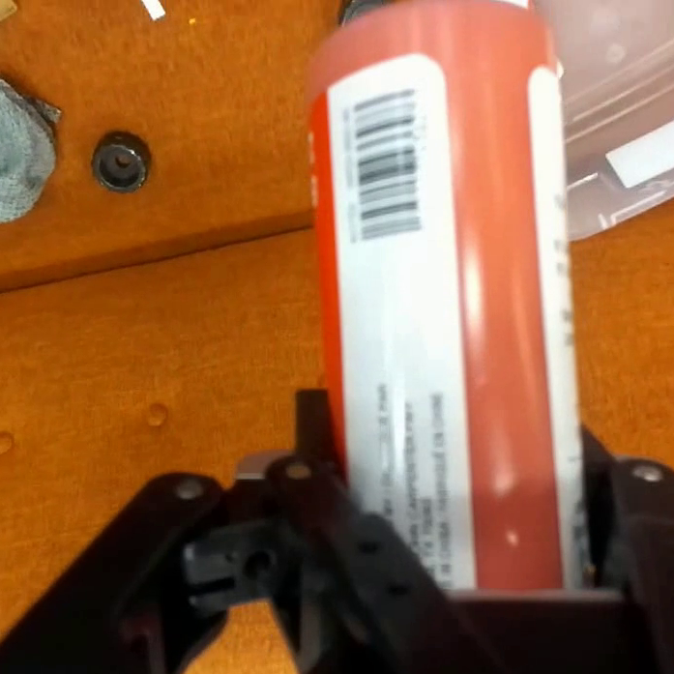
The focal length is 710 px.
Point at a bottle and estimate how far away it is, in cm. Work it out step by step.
Position in the image: (399, 318)
Opposite edges: (323, 303), (570, 290)
Size in the image = √((570 − 323)² + (303 − 290)²) = 247 px
True size ≈ 4.5 cm
Distance from the camera = focal length × true size ÷ size in the image = 710 × 4.5 ÷ 247 = 12.9 cm
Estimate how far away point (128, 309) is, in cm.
79.8
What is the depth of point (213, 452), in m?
0.691
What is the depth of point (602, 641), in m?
0.089
